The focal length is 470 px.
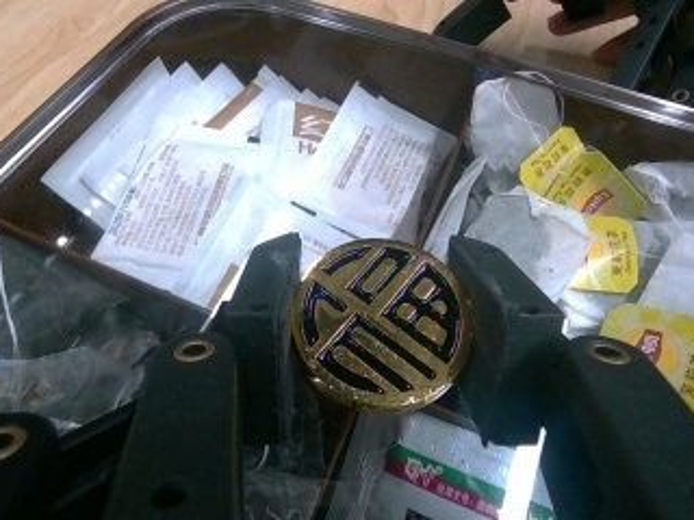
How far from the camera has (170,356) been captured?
7.0 centimetres

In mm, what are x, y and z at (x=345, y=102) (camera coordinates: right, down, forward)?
(-1, -64, 193)

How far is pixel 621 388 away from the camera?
0.065 metres

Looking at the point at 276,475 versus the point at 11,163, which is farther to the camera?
the point at 11,163

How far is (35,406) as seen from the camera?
111mm

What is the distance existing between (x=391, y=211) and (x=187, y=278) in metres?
0.076

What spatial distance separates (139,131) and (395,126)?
0.101m

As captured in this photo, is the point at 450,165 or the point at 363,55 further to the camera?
the point at 363,55

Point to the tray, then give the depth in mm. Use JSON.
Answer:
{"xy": [22, 163], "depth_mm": 143}

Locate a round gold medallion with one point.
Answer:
(376, 326)

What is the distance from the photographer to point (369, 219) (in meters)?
0.171

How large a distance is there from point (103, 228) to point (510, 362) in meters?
0.142

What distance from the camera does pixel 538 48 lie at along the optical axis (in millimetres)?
270

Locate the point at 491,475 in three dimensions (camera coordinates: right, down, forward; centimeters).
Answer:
(3.3, 4.9, 10.9)

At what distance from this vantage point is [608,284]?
0.500 ft

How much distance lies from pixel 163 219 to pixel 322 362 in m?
0.099

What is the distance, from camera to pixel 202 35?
0.618 ft

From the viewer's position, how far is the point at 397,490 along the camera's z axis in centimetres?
11.1
